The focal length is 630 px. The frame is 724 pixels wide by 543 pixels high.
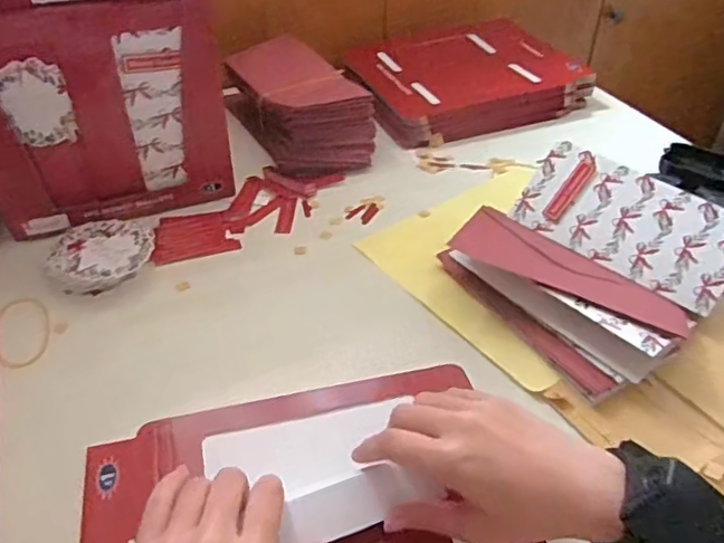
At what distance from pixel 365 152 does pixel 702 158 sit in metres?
0.356

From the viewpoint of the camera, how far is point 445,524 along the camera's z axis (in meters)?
0.338

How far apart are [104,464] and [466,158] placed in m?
0.473

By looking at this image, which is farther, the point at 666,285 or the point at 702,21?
the point at 702,21

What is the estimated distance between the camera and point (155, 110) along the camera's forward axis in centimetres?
53.7

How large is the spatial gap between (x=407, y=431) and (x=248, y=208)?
33.2 centimetres

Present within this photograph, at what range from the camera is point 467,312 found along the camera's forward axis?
0.497 meters

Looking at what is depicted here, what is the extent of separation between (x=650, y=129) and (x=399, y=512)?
1.862ft

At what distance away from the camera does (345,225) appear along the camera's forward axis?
58.9 cm

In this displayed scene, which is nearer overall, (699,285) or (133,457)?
(133,457)

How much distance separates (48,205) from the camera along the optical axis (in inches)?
21.59

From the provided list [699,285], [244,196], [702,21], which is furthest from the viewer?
[702,21]

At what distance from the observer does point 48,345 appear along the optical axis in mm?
470

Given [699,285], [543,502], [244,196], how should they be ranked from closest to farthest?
[543,502], [699,285], [244,196]

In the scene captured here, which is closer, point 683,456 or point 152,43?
point 683,456

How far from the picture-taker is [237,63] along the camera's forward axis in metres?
0.705

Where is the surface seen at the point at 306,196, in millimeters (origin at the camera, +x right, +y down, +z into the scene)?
(-55, -75, 623)

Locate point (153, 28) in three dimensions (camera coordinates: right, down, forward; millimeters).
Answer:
(-165, -192, 500)

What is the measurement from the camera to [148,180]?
1.876ft

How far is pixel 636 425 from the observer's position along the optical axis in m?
0.418

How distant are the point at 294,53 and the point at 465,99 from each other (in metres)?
0.206

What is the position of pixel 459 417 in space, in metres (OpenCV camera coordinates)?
(0.053, 0.079, 0.336)

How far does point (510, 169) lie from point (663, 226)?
0.197 meters
